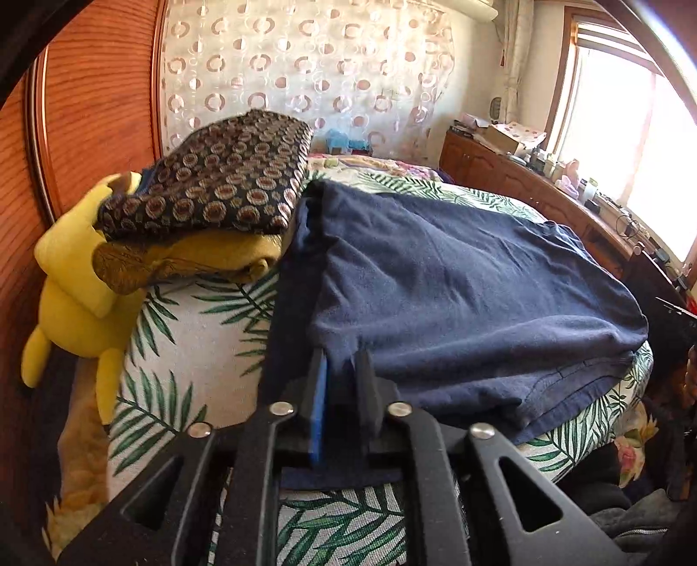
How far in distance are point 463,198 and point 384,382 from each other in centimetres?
40.7

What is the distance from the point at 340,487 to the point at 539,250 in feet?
1.230

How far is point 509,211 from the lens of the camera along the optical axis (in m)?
0.422

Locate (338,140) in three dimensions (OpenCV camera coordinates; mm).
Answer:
(-27, -1125, 1767)

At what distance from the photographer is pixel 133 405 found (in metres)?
0.113

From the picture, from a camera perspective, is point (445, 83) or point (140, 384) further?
point (445, 83)

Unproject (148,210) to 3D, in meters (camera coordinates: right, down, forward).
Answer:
(-0.130, -0.056, 0.141)

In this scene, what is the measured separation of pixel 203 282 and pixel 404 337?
0.157m

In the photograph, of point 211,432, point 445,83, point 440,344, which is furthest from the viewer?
point 445,83

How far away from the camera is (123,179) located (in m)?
0.343

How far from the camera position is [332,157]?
4.109 feet

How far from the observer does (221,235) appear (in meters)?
0.165

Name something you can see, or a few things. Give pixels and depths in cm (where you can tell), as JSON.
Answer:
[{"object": "navy garment", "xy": [458, 296], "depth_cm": 19.7}, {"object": "patterned folded cloth", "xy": [218, 183], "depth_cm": 16.5}, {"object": "wooden wardrobe", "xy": [87, 109]}, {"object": "yellow plush toy", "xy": [74, 279]}, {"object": "leaf-print bedcover", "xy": [201, 348], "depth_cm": 15.5}]

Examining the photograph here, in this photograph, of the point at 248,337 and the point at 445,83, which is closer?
the point at 248,337

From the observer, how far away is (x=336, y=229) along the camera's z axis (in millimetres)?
216

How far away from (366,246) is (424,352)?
0.097 m

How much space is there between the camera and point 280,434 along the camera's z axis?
0.232ft

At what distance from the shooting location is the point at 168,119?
1384mm
